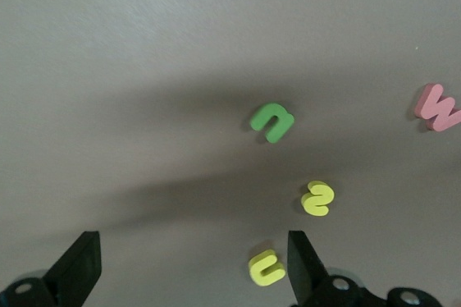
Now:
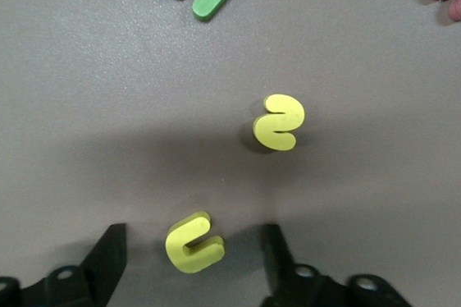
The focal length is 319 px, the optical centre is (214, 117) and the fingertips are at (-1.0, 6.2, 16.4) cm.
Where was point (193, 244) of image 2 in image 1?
[266, 270]
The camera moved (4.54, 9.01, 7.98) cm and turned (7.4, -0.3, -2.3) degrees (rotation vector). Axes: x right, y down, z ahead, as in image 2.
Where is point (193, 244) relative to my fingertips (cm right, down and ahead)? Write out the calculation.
In image 1: (266, 270)
Lens distortion: small
Corrected for the turn = (266, 270) rotated by (-7.4, 0.3, 2.3) degrees = (264, 327)
Parallax in y = 327 - 244 = 83 px
Pixels from centre = 327 - 117 = 210 px
Depth = (focal length * move down - pixels from centre * move ahead) / parallax = (319 * 9.01 - 210 * 7.98) / 83 = (2874.19 - 1675.8) / 83 = 1198.39 / 83 = 14.4 cm
Right of the camera = (x - centre x) * depth / focal length = (193 - 214) * 14.4 / 319 = -0.9 cm
Down from the camera = (y - centre y) * depth / focal length = (244 - 117) * 14.4 / 319 = 5.7 cm
Offset = (right, down, depth) - fingertips = (-0.9, 5.7, 14.4) - (-1.0, 6.2, 16.4) = (0.1, -0.5, -2.0) cm
Would closing now pinch that exact spot? yes
